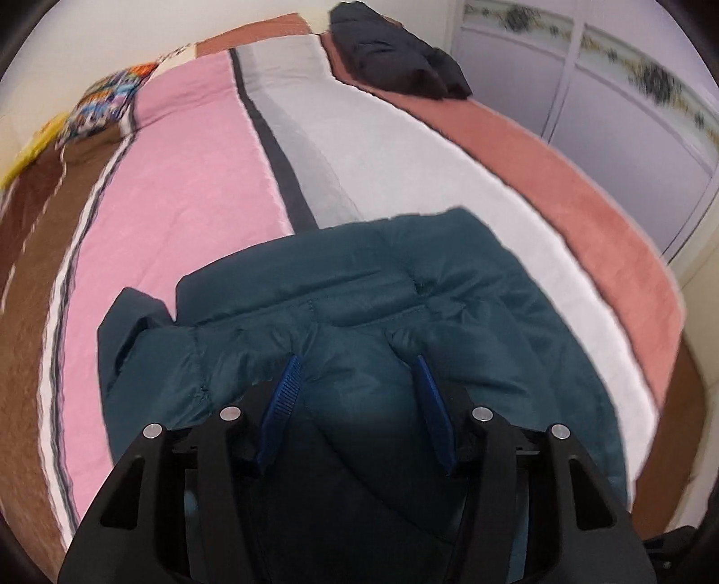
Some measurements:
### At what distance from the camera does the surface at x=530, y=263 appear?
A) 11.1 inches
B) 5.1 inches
A

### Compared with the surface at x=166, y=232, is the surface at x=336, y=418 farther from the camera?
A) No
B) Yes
A

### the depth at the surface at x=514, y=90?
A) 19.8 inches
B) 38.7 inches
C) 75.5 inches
B

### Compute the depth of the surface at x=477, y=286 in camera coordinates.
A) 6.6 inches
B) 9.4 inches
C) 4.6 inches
A

